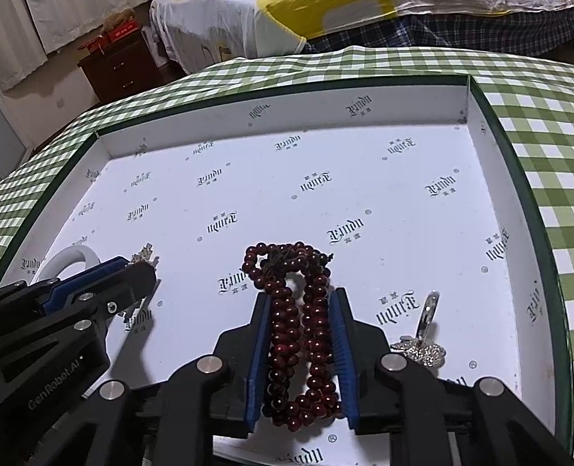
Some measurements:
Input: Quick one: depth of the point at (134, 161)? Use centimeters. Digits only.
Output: 26.9
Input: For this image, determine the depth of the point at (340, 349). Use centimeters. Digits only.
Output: 8.4
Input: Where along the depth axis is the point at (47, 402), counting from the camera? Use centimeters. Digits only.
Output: 6.4
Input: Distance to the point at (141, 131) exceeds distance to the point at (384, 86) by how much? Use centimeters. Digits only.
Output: 7.2
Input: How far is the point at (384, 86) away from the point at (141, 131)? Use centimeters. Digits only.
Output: 20.8
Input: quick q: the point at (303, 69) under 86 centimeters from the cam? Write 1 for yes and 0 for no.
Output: 1
